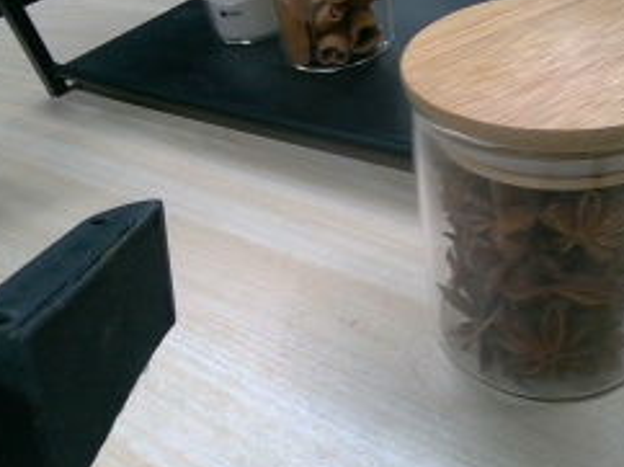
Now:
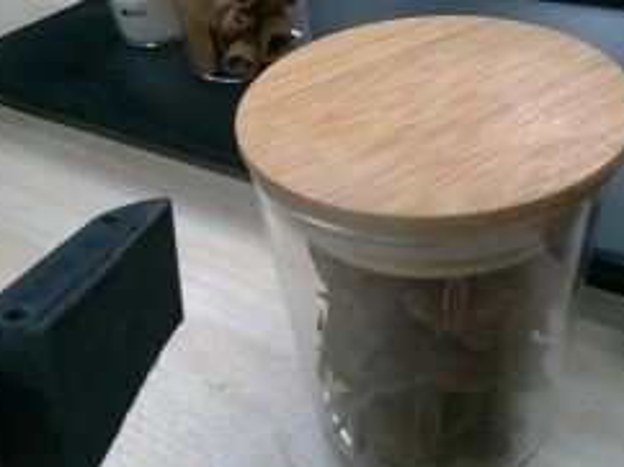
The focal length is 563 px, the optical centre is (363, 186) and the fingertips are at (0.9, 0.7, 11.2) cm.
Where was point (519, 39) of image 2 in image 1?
out of view
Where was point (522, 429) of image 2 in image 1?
out of view
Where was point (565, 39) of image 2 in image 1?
out of view
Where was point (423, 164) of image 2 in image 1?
[570, 96]
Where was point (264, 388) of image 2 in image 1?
[390, 323]
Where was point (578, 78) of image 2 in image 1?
out of view
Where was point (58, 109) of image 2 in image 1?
[171, 100]
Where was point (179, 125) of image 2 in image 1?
[282, 109]
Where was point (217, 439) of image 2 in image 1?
[355, 363]
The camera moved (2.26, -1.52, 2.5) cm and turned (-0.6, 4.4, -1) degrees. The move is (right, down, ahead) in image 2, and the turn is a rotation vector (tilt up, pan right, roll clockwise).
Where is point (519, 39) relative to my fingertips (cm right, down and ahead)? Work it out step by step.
Same point in image 1: out of view, so can't triangulate
Estimated depth ≈ 13.4 cm
Right of the camera = (x - centre x) * depth / focal length = (519 - 363) * 13.4 / 563 = 3.7 cm
Down from the camera = (y - centre y) * depth / focal length = (39 - 186) * 13.4 / 563 = -3.5 cm
From the fingertips = (right, down, depth) - fingertips = (3.7, -3.5, 13.4) - (0.9, 0.7, 11.2) = (2.8, -4.2, 2.2) cm
Would the fingertips close on that exact spot? no
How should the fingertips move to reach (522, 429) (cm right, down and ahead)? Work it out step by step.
Same point in image 1: out of view, so can't triangulate
Estimated depth ≈ 13.1 cm
Right of the camera = (x - centre x) * depth / focal length = (522 - 363) * 13.1 / 563 = 3.7 cm
Down from the camera = (y - centre y) * depth / focal length = (429 - 186) * 13.1 / 563 = 5.7 cm
From the fingertips = (right, down, depth) - fingertips = (3.7, 5.7, 13.1) - (0.9, 0.7, 11.2) = (2.8, 5.0, 1.9) cm
Would the fingertips close on that exact spot? no
